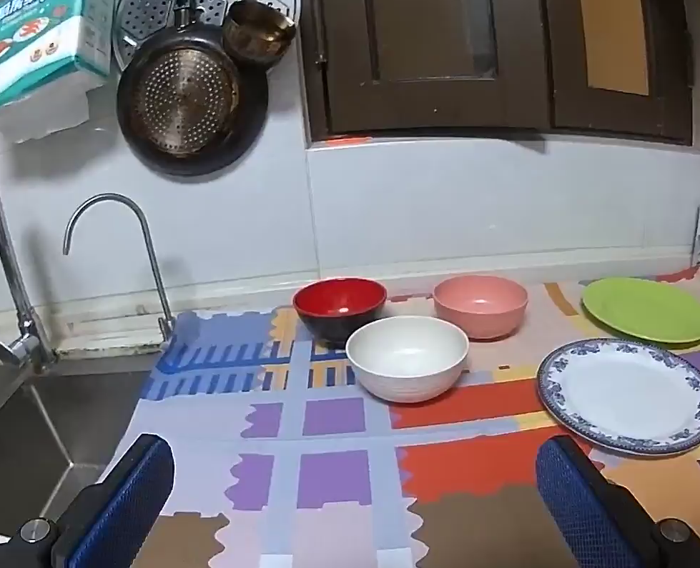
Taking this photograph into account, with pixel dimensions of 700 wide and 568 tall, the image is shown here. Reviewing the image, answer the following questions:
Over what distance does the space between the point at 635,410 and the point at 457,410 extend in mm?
195

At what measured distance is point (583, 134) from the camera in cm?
66.4

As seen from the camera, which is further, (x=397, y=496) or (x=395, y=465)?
(x=395, y=465)

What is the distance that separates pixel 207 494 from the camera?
1.114 ft

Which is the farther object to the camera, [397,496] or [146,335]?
[146,335]

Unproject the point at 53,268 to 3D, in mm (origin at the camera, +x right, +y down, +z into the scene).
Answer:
(-522, -36, 649)

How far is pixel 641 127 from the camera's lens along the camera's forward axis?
2.161 ft

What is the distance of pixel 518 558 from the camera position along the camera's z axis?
252 mm

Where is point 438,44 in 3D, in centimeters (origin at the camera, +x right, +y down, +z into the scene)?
(13.4, -37.0, 59.4)

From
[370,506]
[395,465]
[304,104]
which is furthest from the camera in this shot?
[304,104]

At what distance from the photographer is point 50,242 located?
0.63m

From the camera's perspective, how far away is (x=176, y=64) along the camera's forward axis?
19.98 inches

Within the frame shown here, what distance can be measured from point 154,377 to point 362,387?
0.28 meters

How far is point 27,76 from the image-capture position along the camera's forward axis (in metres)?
0.41

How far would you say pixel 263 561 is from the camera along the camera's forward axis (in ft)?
0.89

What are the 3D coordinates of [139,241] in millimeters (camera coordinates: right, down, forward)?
(-335, -71, 644)

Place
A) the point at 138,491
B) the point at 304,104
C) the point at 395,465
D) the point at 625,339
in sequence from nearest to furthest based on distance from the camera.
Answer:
the point at 138,491, the point at 395,465, the point at 625,339, the point at 304,104

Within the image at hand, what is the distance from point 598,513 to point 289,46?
2.050 feet

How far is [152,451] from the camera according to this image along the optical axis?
3.53 inches

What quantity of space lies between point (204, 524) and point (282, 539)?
69 mm

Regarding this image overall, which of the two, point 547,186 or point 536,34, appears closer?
point 536,34

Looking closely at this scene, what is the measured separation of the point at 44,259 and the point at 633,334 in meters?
0.93

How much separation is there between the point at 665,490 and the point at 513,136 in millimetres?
527
